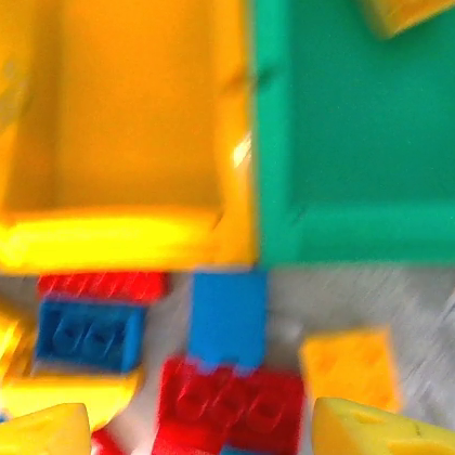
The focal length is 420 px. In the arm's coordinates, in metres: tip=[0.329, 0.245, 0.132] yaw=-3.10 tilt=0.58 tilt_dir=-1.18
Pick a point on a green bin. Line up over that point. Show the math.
Green bin: pixel (368, 233)
Spot straight below the gripper: (245, 364)
Error right in the picture: about 0.049 m
Error up in the picture: about 0.051 m
Picture right, in the arm's axes = (cos(yaw), sin(yaw)) = (cos(-3.10), sin(-3.10)) = (-0.999, -0.042)
Picture up, in the arm's axes = (-sin(yaw), cos(yaw)) = (0.042, -0.999)
Move = error right * picture right + error up * picture up = 0.049 * (-0.999, -0.042) + 0.051 * (0.042, -0.999) = (-0.047, -0.053) m
Target = tip + move = (0.329, 0.245) + (-0.047, -0.053) = (0.282, 0.192) m
Length of the move = sqrt((-0.047)^2 + (-0.053)^2) = 0.071 m
Lined up to begin with (within 0.02 m)? 0.071 >= 0.02, so no
